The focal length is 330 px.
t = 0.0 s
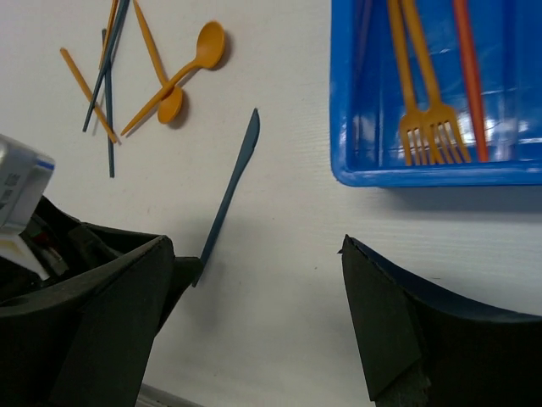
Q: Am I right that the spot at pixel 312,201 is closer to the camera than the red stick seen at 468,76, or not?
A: no
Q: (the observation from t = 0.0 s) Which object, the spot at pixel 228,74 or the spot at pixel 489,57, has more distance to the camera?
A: spot at pixel 228,74
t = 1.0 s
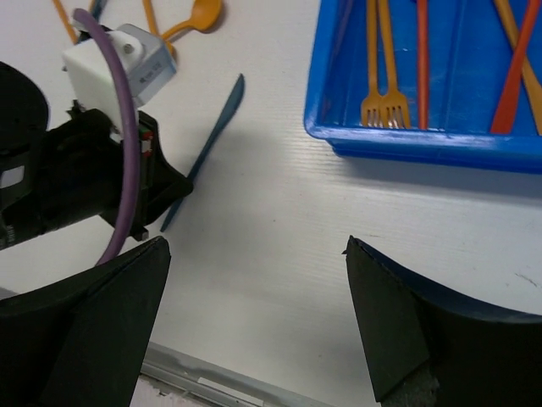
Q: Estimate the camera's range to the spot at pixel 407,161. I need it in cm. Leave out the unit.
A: 27.7
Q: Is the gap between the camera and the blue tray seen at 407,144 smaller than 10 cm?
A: no
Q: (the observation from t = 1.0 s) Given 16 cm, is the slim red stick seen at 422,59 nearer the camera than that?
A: no
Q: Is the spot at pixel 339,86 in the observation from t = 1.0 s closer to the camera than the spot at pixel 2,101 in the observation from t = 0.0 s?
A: yes
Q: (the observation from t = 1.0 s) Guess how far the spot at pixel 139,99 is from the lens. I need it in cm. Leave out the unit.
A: 20.6
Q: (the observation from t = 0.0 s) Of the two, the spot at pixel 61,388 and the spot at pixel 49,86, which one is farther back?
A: spot at pixel 49,86
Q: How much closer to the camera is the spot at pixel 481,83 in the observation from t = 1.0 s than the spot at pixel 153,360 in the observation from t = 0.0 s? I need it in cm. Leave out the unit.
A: 11.8
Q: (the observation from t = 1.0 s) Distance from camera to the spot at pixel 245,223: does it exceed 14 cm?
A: yes
